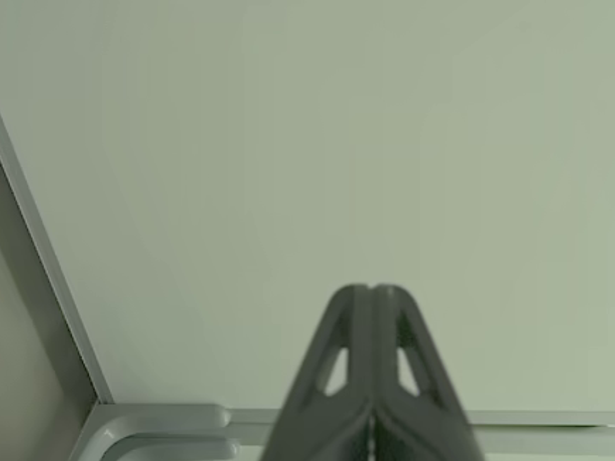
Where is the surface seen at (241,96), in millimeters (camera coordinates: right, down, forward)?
(-61, -126, 670)

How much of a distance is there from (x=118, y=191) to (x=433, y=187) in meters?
0.33

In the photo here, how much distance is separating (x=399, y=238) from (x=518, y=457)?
1.224 ft

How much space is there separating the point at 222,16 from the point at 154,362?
461 millimetres

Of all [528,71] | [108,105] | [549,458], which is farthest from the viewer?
[549,458]

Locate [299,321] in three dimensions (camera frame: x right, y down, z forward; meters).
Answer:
(-0.008, 0.108, 0.817)

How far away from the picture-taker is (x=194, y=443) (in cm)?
96.0

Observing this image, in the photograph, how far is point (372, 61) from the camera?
632 millimetres

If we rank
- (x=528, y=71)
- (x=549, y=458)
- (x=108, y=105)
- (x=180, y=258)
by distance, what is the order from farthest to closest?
(x=549, y=458), (x=180, y=258), (x=108, y=105), (x=528, y=71)

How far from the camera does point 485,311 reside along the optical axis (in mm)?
776

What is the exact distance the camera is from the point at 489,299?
0.76 meters

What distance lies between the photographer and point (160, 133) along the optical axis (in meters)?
0.70

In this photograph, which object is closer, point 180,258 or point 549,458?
point 180,258

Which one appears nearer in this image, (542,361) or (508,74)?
(508,74)

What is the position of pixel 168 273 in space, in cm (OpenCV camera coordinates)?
(-15.6, 5.0, 80.5)

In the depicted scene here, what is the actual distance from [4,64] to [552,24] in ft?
1.66

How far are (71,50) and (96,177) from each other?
136mm

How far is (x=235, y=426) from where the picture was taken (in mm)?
944

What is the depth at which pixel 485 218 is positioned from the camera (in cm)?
70.6

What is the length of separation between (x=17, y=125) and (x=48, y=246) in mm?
151

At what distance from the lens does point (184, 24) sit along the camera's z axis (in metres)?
0.64

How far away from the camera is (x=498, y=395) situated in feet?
2.78

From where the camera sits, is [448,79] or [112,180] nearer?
[448,79]
